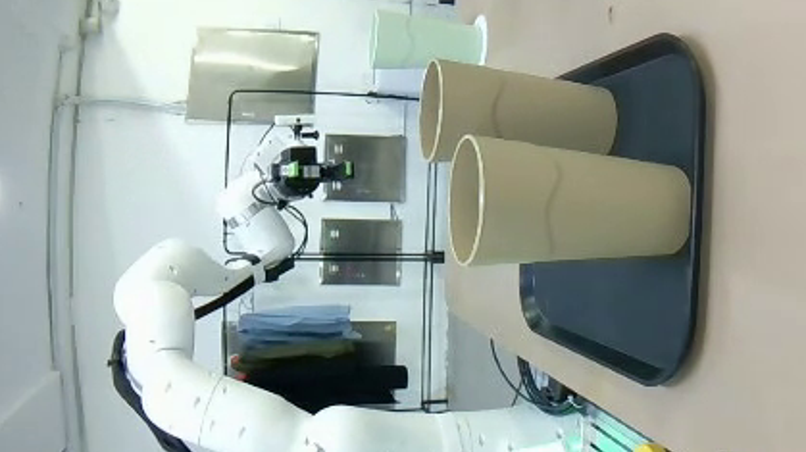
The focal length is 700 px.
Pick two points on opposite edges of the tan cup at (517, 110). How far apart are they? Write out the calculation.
Physical span ~ 17.0 cm
Opposite edges: (420, 110), (614, 110)
Span in pixels = 614 - 420 = 194 px
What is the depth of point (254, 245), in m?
1.327
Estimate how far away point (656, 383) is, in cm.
50.2
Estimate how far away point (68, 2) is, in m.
3.489
